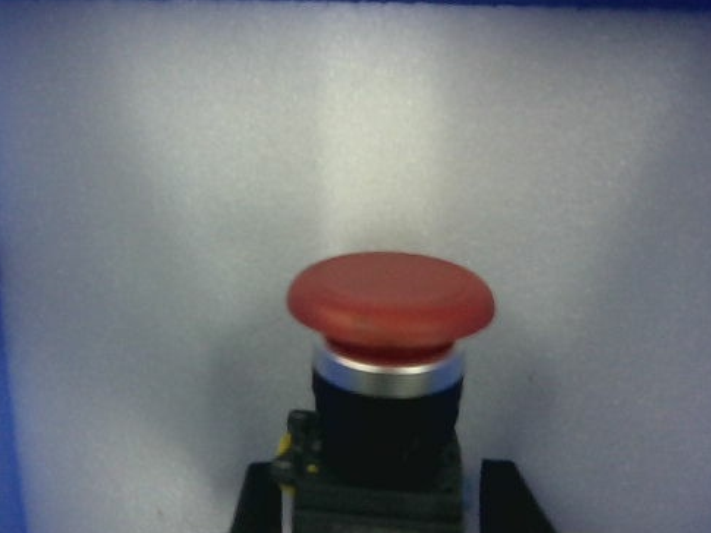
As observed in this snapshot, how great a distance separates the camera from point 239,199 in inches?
5.86

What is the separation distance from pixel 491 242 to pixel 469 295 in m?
0.022

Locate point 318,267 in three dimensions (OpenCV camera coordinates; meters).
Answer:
(-0.008, 0.000, 0.139)

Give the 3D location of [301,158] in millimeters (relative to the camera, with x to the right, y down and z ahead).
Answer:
(-12, -23, 146)

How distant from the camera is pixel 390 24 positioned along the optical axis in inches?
5.47

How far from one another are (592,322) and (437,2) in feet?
0.252

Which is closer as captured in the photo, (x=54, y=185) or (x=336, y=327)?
(x=336, y=327)

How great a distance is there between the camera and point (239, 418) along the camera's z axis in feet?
0.531

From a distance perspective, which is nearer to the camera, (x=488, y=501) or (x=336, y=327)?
(x=336, y=327)

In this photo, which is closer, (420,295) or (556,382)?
(420,295)

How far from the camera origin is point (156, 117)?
0.144 meters

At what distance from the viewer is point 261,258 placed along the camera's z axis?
0.499 feet

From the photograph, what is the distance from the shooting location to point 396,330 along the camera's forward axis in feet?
0.387

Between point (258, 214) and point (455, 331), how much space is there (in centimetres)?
5.3

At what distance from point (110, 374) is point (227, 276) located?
0.124ft

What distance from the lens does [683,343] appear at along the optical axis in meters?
0.154

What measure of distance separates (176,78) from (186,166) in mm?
19

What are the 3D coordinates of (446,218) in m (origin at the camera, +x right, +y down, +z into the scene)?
(0.020, -0.010, 0.149)

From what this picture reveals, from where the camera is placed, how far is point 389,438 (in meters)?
0.125

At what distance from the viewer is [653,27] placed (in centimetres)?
13.8

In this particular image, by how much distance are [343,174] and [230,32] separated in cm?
3.8
